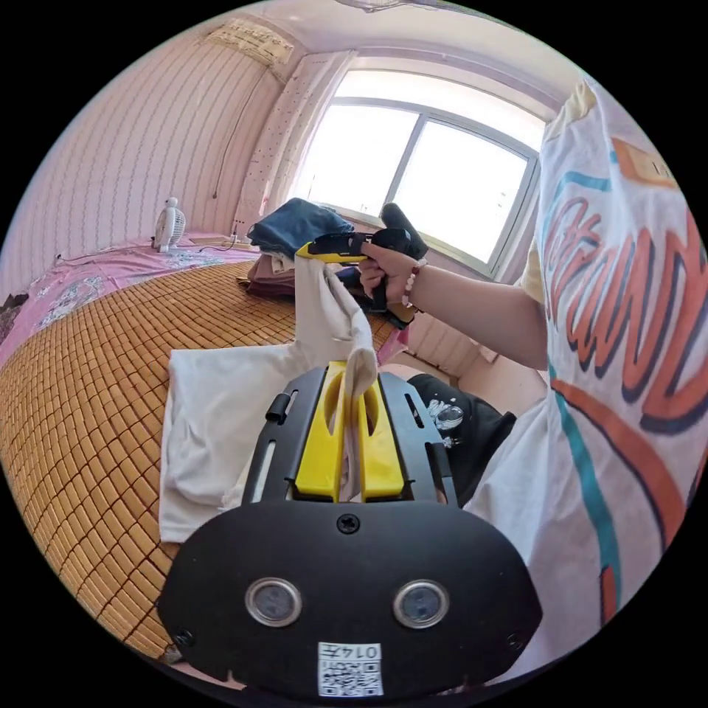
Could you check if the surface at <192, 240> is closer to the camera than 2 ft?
No.

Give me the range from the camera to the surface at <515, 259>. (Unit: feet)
4.2 ft.

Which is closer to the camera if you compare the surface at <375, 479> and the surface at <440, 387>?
The surface at <375, 479>.

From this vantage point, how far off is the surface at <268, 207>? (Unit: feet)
5.2 ft.

